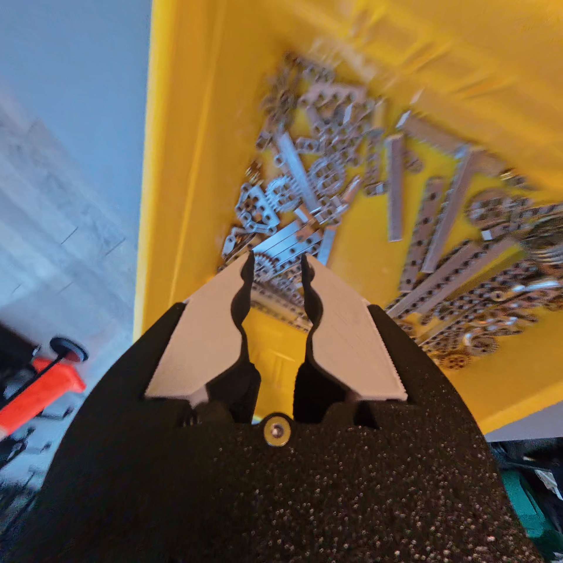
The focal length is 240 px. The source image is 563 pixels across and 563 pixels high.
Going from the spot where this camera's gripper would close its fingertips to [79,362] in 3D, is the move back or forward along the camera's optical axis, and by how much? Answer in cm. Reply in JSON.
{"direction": "forward", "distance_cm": 149.1}

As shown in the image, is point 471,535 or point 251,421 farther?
point 251,421

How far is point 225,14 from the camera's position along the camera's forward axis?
78 mm

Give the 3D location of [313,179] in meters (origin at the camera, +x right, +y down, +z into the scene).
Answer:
(0.022, -0.071, 0.163)

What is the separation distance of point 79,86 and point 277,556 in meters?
0.257

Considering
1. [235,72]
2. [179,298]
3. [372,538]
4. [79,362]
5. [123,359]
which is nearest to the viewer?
[372,538]

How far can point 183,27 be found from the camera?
67 mm

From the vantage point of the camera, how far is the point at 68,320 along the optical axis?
1.419 m

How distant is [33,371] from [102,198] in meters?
1.637

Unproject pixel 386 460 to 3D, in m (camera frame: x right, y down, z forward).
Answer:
(0.021, 0.036, 0.047)

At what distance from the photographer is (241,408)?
0.512 ft

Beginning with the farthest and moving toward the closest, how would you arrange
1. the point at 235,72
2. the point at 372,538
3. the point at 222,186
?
the point at 222,186
the point at 235,72
the point at 372,538

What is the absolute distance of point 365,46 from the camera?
0.097 meters

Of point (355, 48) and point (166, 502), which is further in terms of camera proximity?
point (355, 48)

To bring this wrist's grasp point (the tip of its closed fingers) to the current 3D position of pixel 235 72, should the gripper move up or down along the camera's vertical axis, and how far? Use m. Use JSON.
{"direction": "up", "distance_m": 0.072}

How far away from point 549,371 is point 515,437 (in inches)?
6.96

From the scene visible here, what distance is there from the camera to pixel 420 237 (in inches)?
6.66

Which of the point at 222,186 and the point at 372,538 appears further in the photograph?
the point at 222,186

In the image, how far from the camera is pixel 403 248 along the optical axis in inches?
7.13

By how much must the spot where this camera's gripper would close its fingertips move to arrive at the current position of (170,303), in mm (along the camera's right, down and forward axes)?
(-72, 28, 0)

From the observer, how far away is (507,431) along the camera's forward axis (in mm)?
279

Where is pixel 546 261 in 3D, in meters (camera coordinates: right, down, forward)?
(0.167, -0.012, 0.149)

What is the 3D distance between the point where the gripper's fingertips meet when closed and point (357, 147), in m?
0.086

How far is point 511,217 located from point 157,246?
21.4cm

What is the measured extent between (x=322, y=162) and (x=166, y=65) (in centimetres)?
10.8

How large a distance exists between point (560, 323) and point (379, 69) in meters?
0.224

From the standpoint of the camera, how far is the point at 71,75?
0.160 m
